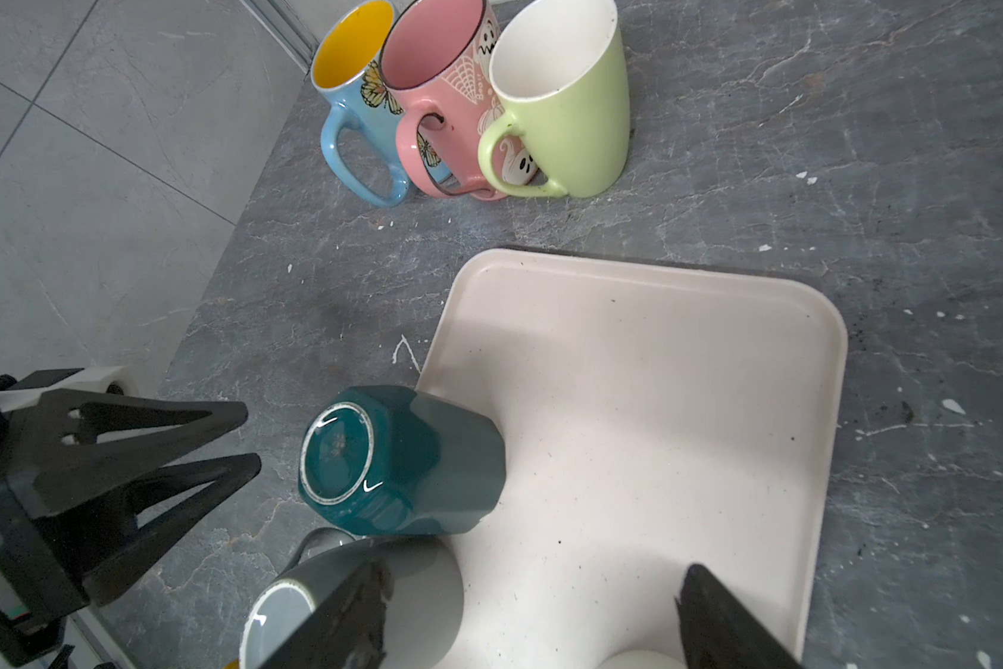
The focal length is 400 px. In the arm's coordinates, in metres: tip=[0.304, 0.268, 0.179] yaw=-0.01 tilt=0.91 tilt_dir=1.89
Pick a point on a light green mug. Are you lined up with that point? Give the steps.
Light green mug: at (563, 40)
Where the gripper would land if it went straight down: (634, 543)
Offset right in the image ≈ -0.005 m
Offset up in the image ≈ 0.296 m
Image right, in the arm's axes = (cos(yaw), sin(yaw)) = (cos(-0.01), sin(-0.01)) = (1.000, -0.010)
Image up, in the arm's axes = (-sin(yaw), cos(yaw)) = (0.010, 1.000)
Move = offset right × image right + offset up × image up = -0.005 × (1.000, -0.010) + 0.296 × (0.010, 1.000) = (-0.002, 0.296) m
Target = tip + move = (0.304, 0.268) + (-0.002, 0.296) = (0.302, 0.564) m
Distance to move = √((-0.002)² + 0.296²) = 0.296 m
Lined up (within 0.02 m)? 0.296 ≥ 0.02, so no
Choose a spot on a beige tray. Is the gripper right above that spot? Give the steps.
Beige tray: at (654, 382)
Where the gripper would land if it went straight down: (634, 543)
Offset right in the image ≈ 0.022 m
Offset up in the image ≈ 0.089 m
Image right, in the arm's axes = (cos(yaw), sin(yaw)) = (cos(-0.01), sin(-0.01)) = (1.000, -0.010)
Image up, in the arm's axes = (-sin(yaw), cos(yaw)) = (0.010, 1.000)
Move = offset right × image right + offset up × image up = 0.022 × (1.000, -0.010) + 0.089 × (0.010, 1.000) = (0.023, 0.089) m
Target = tip + move = (0.304, 0.268) + (0.023, 0.089) = (0.327, 0.357) m
Distance to move = √(0.023² + 0.089²) = 0.092 m
Lined up (within 0.02 m)? 0.092 ≥ 0.02, so no
